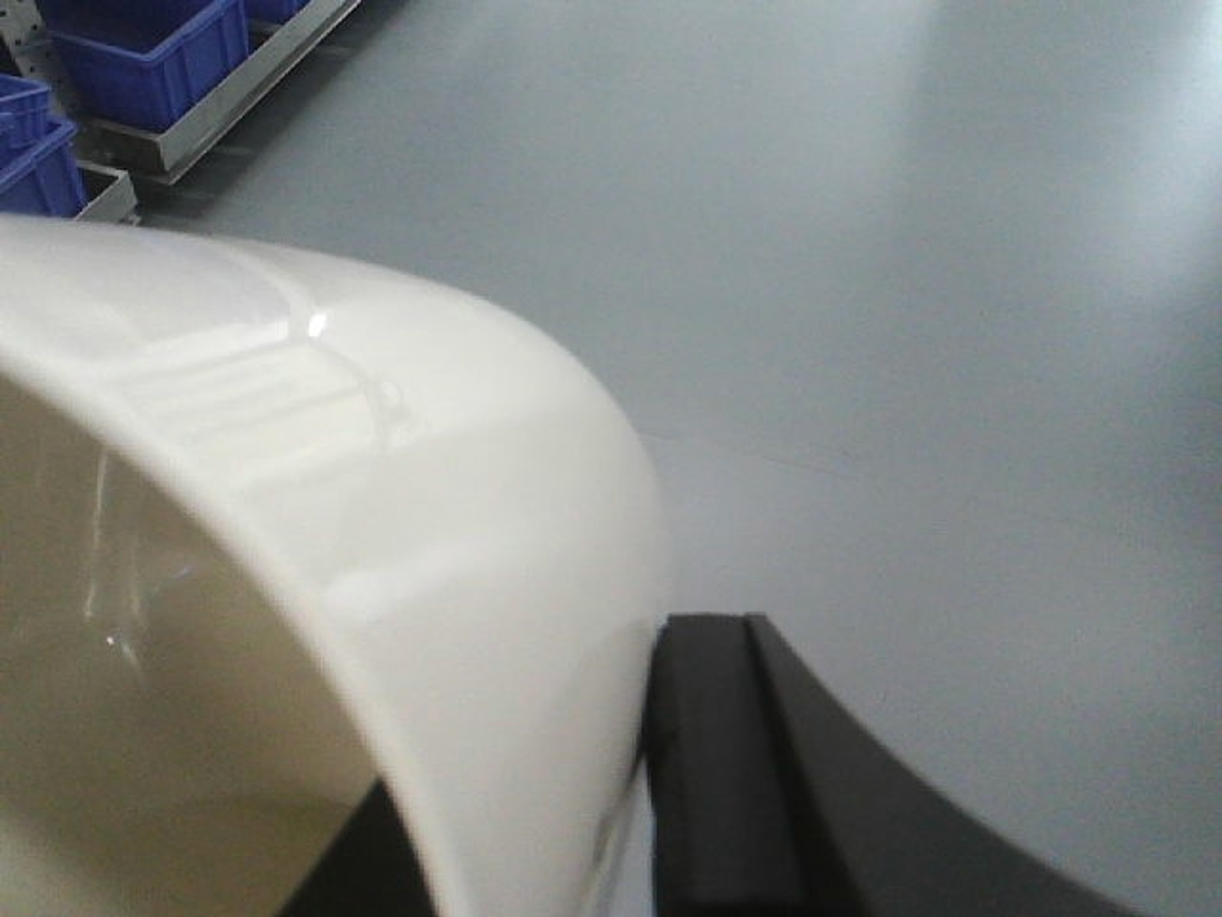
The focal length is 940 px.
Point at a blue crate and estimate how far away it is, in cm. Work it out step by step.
Position in the image: (142, 58)
Edge pixels: (65, 65), (235, 65)
Size in pixels = 235 - 65 = 170 px
True size ≈ 32.0 cm
Distance from the camera = focal length · true size / size in pixels = 940 · 32.0 / 170 = 176.9 cm
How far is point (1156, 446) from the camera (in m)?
1.41
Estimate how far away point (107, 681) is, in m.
0.17
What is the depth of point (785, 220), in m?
1.86
